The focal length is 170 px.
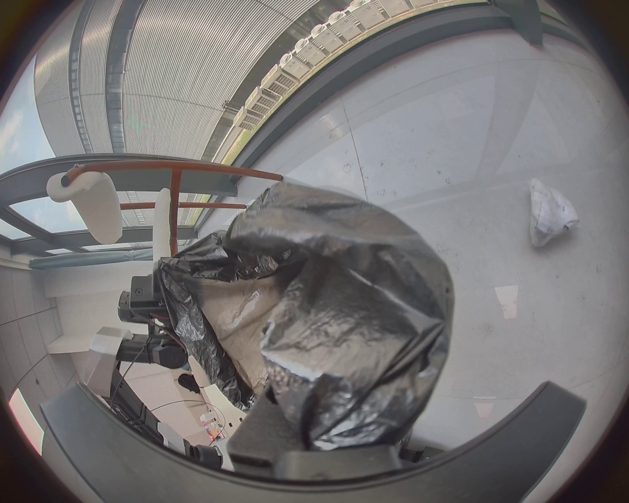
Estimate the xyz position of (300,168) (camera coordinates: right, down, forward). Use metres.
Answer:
(-0.044, -0.293, 0.557)

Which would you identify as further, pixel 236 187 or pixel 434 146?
pixel 236 187

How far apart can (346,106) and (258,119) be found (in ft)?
1.278

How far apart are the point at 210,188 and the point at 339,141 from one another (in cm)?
74.5

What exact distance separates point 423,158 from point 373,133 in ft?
0.489

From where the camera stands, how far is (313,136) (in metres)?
0.503

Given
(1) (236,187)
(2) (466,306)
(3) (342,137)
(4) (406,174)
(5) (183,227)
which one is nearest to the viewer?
(2) (466,306)

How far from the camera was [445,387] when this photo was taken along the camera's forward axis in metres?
0.279

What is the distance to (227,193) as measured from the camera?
89.3cm

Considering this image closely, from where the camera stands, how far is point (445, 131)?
25.4cm

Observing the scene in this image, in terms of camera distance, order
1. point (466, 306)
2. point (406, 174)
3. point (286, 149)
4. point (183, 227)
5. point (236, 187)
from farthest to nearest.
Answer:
point (183, 227)
point (236, 187)
point (286, 149)
point (406, 174)
point (466, 306)

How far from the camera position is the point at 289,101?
49.7 cm

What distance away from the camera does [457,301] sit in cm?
27.8

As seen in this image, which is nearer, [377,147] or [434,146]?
[434,146]

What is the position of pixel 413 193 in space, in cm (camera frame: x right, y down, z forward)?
(21.9, -12.9, 32.7)

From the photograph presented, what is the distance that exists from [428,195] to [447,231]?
83 millimetres

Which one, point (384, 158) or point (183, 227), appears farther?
point (183, 227)

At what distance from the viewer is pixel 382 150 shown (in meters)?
0.361

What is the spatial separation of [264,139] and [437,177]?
0.646 metres

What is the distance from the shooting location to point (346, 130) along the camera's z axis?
0.419 meters

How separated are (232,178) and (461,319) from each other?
3.762 feet

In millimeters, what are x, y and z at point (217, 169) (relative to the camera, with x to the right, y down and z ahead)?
(-300, -259, 456)

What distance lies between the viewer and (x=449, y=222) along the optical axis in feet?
0.924
